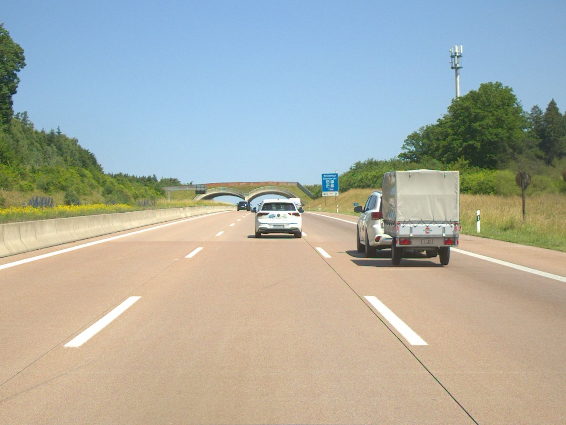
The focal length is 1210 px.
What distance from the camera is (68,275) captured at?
23042 mm

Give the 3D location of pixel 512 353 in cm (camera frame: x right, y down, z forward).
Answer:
(227, 138, 1198)

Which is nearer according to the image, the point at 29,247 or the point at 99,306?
the point at 99,306

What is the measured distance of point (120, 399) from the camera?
30.1 feet

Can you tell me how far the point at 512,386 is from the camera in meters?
9.91

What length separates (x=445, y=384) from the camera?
395 inches

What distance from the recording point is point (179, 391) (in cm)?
951

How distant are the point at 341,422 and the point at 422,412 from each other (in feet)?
2.03

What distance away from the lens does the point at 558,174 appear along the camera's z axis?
51.6 metres

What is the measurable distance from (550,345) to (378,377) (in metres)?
3.07

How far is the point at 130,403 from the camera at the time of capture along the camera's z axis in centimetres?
898

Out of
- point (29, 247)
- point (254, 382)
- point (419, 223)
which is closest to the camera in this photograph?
point (254, 382)

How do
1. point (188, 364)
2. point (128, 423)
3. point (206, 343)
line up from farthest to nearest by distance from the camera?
point (206, 343), point (188, 364), point (128, 423)

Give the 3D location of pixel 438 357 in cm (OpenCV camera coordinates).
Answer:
(148, 137, 1151)

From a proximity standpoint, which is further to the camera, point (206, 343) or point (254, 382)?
point (206, 343)

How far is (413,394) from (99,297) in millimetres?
9540

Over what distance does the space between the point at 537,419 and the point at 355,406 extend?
132cm

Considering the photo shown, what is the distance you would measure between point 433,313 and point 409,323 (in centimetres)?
136

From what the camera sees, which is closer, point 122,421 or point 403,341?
point 122,421

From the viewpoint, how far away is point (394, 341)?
12.8 metres

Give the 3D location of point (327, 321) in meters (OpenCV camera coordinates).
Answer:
(0.54, 1.32, 14.84)

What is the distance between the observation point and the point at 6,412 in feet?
28.1

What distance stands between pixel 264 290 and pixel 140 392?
33.0 feet
